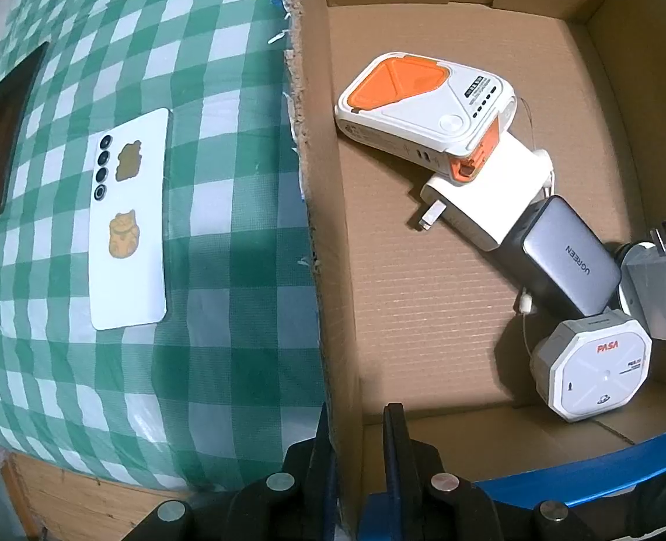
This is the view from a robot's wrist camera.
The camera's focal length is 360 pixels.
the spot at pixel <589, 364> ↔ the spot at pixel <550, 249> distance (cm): 6
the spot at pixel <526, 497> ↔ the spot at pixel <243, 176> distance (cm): 22
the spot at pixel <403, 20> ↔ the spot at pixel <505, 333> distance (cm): 23
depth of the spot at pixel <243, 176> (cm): 22
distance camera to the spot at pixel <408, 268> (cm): 20
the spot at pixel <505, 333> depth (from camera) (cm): 19
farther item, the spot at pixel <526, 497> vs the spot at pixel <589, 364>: spot at pixel <589, 364>
